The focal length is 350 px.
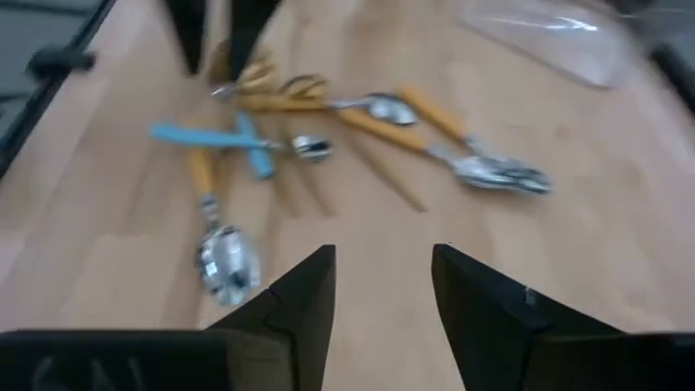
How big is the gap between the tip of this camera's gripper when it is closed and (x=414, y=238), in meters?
0.196

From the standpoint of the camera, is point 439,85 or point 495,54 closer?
point 439,85

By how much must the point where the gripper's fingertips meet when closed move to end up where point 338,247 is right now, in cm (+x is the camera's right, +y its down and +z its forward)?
(-2.0, 2.3, 17.8)

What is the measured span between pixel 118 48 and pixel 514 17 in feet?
1.662

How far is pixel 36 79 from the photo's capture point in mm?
352

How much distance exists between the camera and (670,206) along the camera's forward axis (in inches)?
13.65

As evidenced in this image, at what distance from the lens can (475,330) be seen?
0.254 feet

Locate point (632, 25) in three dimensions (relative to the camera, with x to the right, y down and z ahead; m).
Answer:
(0.413, -0.251, 0.509)

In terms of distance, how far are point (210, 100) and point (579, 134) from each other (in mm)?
404

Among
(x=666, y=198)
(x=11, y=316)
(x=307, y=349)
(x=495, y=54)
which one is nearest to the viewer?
(x=307, y=349)

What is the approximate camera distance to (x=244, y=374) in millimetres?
38

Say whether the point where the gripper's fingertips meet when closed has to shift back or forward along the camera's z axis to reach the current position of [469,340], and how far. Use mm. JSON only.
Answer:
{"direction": "back", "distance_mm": 29}

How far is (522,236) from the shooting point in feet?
1.022

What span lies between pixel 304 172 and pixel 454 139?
6.34 inches

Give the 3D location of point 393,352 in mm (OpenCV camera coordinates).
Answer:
(31, 110, 248)

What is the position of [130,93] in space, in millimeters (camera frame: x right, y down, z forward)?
(-224, -104, 354)

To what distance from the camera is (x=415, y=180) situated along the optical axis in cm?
33.2

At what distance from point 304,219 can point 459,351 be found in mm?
223

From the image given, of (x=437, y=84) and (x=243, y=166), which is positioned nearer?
(x=243, y=166)

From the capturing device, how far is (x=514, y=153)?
36.4cm

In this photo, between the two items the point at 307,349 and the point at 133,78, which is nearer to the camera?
the point at 307,349

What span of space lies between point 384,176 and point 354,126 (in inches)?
2.60

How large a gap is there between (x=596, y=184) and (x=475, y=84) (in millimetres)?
171

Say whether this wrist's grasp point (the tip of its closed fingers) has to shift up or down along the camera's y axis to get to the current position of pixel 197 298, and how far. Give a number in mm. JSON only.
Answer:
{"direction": "down", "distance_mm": 55}

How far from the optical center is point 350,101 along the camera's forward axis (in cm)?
37.3

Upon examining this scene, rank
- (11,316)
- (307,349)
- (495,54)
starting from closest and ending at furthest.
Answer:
(307,349) < (11,316) < (495,54)

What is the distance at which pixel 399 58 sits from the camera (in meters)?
0.432
